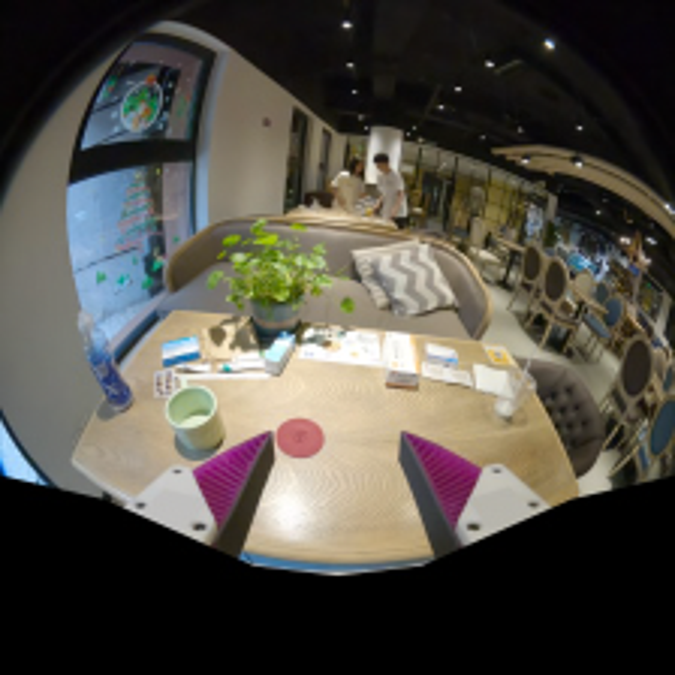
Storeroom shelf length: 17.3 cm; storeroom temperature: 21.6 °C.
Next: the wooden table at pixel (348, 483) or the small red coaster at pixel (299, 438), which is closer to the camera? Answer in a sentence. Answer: Comparing the wooden table at pixel (348, 483) with the small red coaster at pixel (299, 438), the nearer to the camera is the wooden table.
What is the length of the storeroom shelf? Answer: The storeroom shelf is 17.3 cm long.
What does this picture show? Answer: A gripper with purple pads reaches over a wooden table holding a cup, a round red coaster, a potted plant, a bottle and papers, in a café-like room with two people in the background.
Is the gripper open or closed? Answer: It is open
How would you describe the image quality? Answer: Low resolution and slightly blurry, with fisheye distortion
